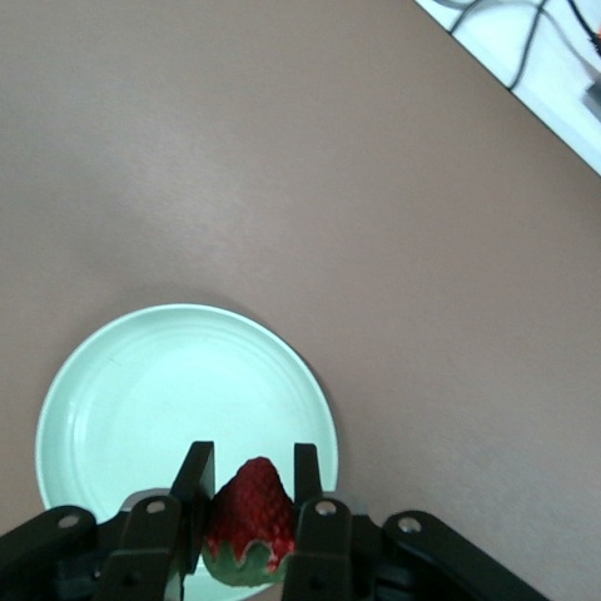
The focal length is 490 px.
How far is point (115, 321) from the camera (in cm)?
32.2
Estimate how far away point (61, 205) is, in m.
0.347
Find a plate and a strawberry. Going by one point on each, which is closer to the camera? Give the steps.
Plate: pixel (172, 376), depth: about 33.6 cm
Strawberry: pixel (249, 529), depth: about 13.4 cm
Comparison: 13.4 < 33.6
Answer: strawberry
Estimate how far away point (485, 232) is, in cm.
33.3
